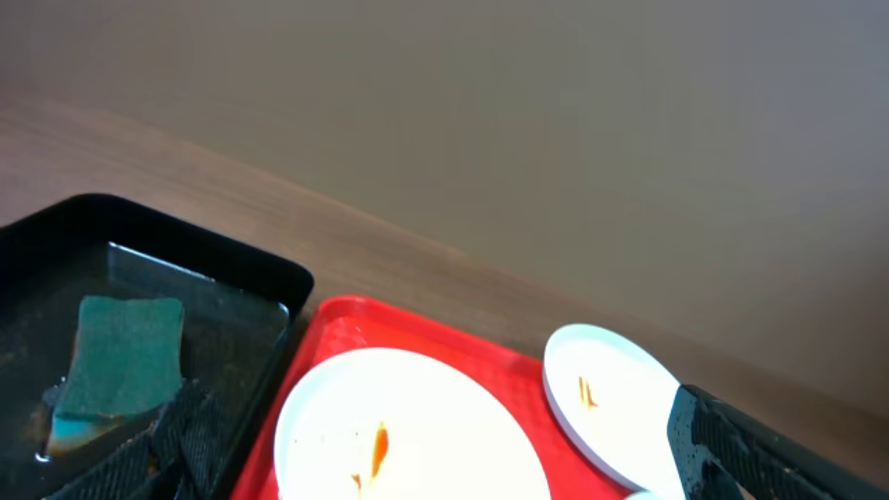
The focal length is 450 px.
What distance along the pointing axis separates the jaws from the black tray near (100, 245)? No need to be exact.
Roughly 10 in
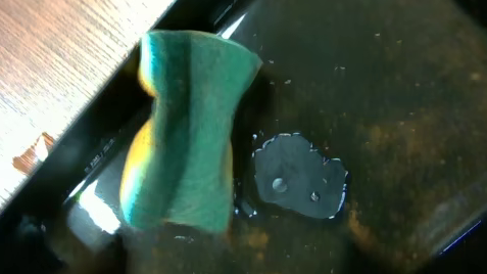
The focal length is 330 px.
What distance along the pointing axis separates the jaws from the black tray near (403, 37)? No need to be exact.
Roughly 4 in
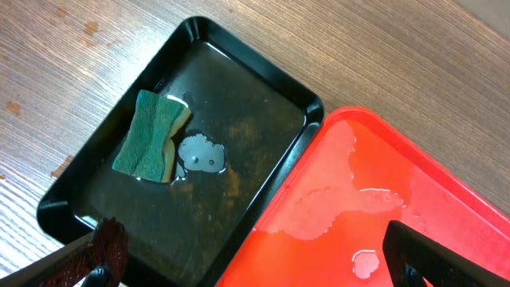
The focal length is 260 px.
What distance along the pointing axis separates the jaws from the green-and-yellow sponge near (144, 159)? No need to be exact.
Roughly 7 in
